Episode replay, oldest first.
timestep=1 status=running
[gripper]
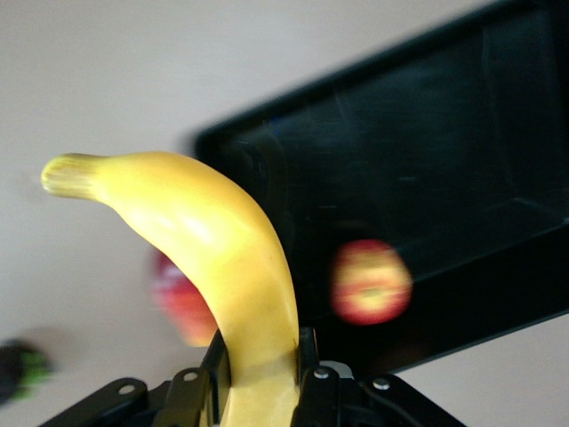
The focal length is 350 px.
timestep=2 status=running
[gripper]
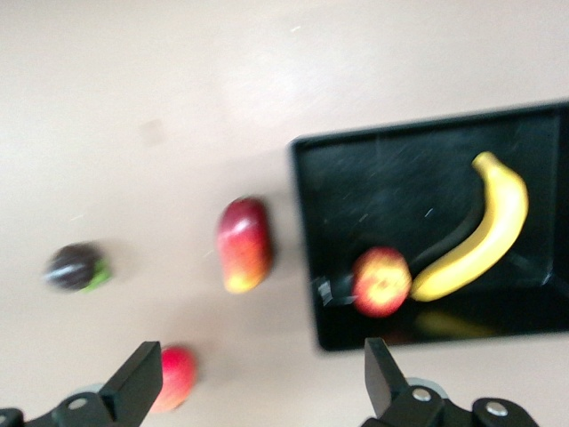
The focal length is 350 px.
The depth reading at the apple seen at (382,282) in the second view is 0.403 metres.
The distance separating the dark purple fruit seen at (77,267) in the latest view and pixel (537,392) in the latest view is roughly 0.653 metres.
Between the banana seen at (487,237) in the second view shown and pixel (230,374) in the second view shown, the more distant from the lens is pixel (230,374) in the second view shown.
